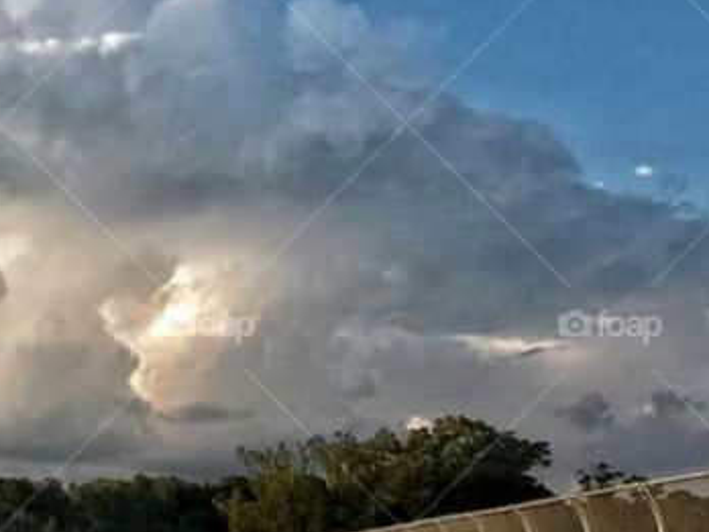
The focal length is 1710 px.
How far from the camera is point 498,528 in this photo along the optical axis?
2415 centimetres

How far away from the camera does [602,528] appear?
19781 mm

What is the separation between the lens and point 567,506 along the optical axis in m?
20.6

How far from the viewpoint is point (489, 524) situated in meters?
24.5

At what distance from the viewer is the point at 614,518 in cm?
1932
